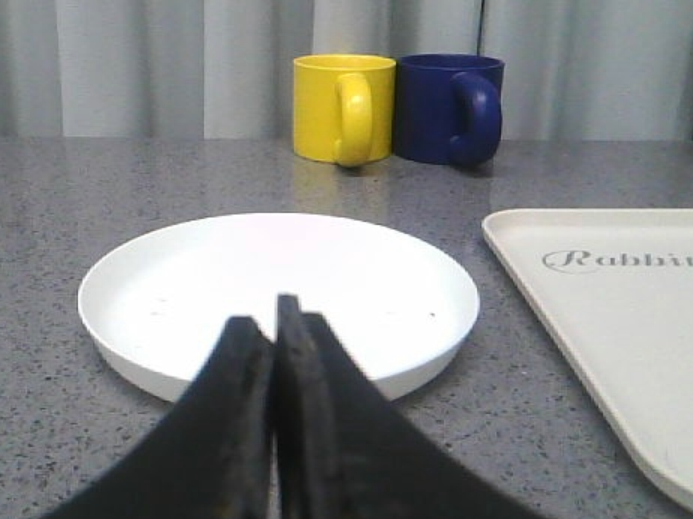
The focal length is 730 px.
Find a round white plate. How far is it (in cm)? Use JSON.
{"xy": [398, 302], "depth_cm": 36.7}
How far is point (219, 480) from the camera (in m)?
0.071
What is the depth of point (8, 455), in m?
0.260
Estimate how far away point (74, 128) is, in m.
0.710
